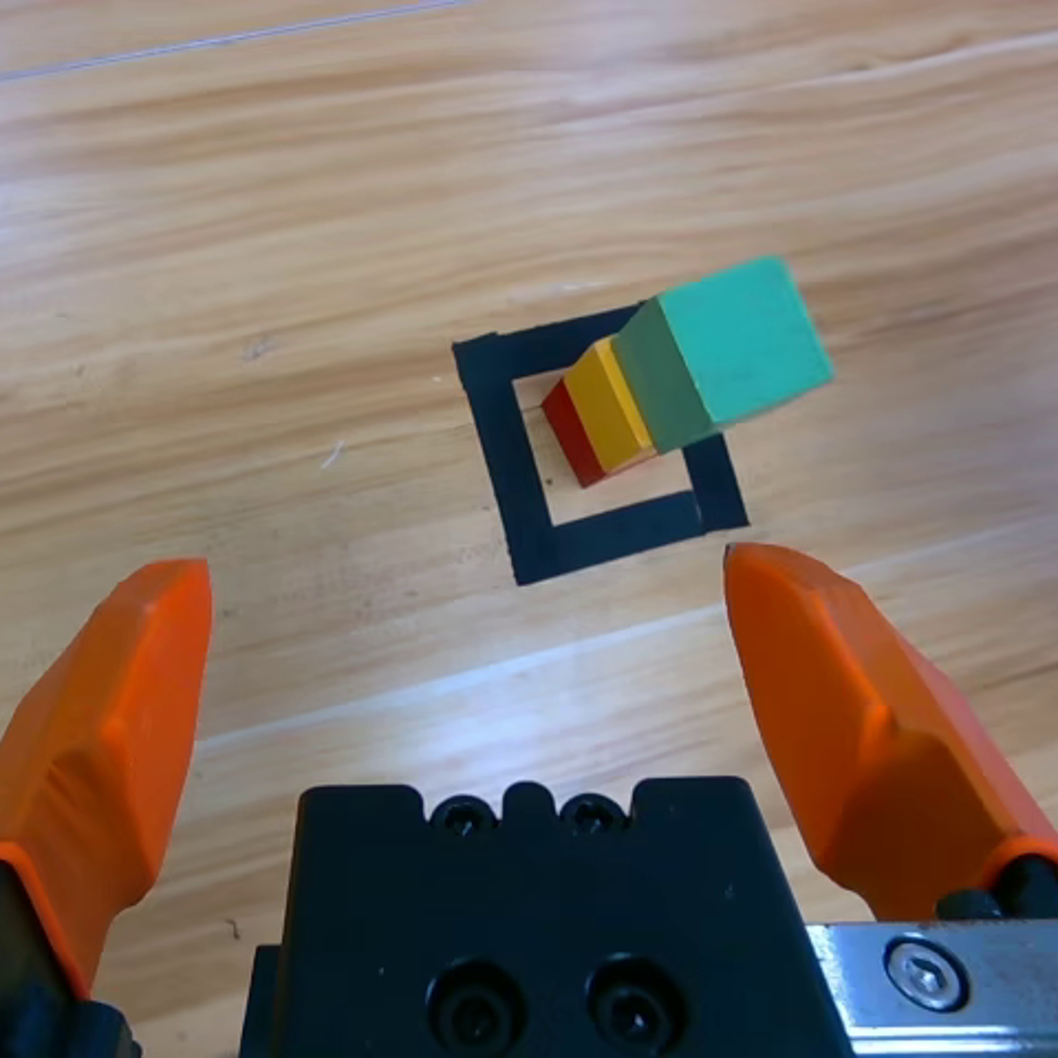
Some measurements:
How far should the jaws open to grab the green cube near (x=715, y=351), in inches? 2.1 in
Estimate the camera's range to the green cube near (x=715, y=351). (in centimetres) The depth is 24.0 cm.
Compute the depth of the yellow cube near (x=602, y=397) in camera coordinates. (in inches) It's 11.4 in away.
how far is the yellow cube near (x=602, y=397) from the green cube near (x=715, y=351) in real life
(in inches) They're about 2.1 in apart.
